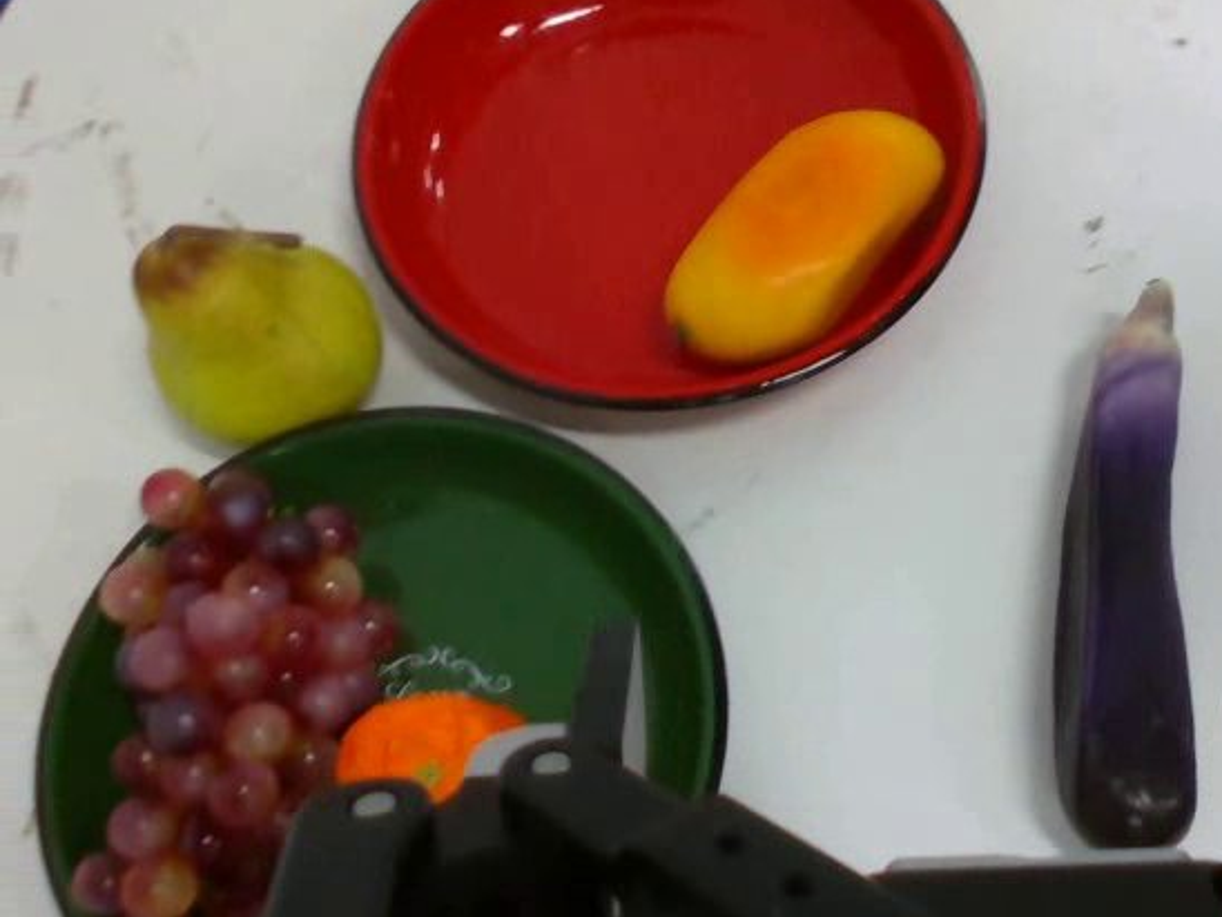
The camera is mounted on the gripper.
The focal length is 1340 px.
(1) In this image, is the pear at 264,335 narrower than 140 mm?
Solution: yep
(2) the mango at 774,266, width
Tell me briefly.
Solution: Close to 57 mm.
